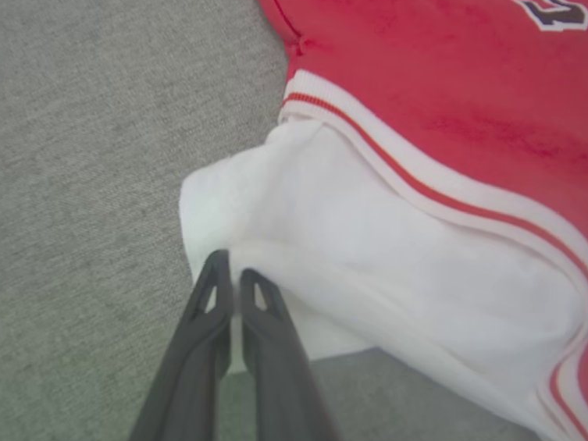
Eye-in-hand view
(1) Quick one: depth of the spot at pixel (x=57, y=188)? [inches]
Solution: 5.0 inches from the camera.
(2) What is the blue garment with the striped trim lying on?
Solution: The garment is red, and it's on a grey surface.
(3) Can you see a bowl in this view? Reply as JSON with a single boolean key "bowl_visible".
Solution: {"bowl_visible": false}
(4) The spot at pixel (x=117, y=236) or the spot at pixel (x=355, y=43): which one is nearer the camera?
Solution: The spot at pixel (x=117, y=236) sits closer.
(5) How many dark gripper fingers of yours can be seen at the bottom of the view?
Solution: Two fingers
(6) Can you tell how far the white sleeve at (x=398, y=275) is from the camera? [inches]
Solution: Looks like 4.7 inches.
(7) Measured from the camera, is the spot at pixel (x=89, y=343) farther than the spot at pixel (x=100, y=62)?
Solution: Nope
